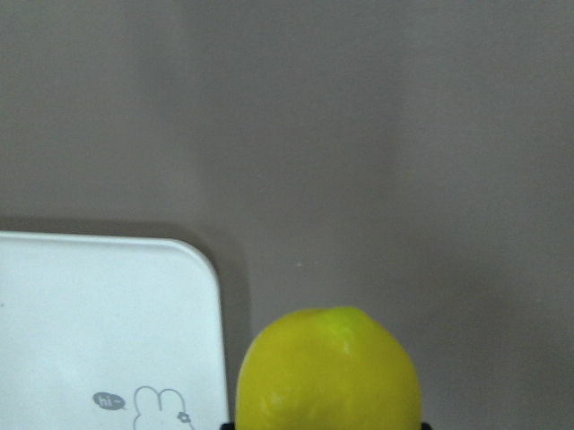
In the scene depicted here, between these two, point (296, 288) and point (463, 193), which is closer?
point (463, 193)

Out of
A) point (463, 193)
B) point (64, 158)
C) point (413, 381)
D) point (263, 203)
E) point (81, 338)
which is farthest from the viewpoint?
point (81, 338)

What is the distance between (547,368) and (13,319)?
0.380 m

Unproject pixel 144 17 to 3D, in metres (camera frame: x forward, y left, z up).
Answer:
(0.246, 0.085, 0.117)

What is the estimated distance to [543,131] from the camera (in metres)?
0.217

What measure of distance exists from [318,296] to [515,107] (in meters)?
0.155

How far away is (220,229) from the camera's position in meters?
0.270

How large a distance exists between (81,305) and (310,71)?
0.234 meters

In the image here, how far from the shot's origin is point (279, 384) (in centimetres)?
12.8

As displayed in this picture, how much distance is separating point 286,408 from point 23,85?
0.894 feet

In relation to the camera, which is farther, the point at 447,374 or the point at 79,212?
the point at 79,212

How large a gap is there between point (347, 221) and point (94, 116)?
0.578 ft

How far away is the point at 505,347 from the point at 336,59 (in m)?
0.197

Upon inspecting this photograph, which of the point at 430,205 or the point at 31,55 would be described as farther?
the point at 31,55

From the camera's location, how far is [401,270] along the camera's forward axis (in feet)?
0.826

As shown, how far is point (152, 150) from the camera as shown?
0.266 m

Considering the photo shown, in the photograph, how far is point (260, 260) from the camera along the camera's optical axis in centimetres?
26.9

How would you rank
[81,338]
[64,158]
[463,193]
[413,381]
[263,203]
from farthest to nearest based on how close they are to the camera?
[81,338] → [64,158] → [263,203] → [463,193] → [413,381]

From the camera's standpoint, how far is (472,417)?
0.872 feet

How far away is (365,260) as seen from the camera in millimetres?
255

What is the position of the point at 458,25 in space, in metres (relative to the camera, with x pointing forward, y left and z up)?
(0.212, -0.088, 0.097)

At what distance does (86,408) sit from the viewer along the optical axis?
1.083 feet

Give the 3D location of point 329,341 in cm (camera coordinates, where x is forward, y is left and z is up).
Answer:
(13.3, -1.3, -4.1)
